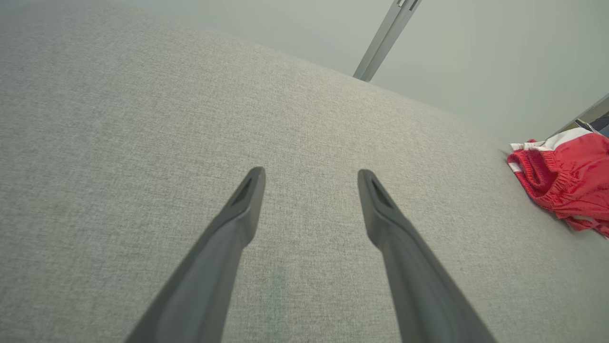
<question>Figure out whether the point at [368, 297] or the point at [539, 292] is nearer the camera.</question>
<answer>point at [368, 297]</answer>
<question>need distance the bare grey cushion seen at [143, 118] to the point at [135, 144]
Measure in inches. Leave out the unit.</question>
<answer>1.1</answer>
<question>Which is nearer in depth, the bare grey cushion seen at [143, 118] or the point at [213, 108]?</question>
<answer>bare grey cushion seen at [143, 118]</answer>
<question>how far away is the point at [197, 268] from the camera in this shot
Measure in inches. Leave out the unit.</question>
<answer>2.5</answer>
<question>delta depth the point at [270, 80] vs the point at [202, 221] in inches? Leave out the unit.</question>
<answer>5.2</answer>
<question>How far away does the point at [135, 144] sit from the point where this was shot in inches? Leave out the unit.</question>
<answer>6.6</answer>
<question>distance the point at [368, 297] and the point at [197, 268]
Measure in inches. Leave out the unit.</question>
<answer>5.7</answer>
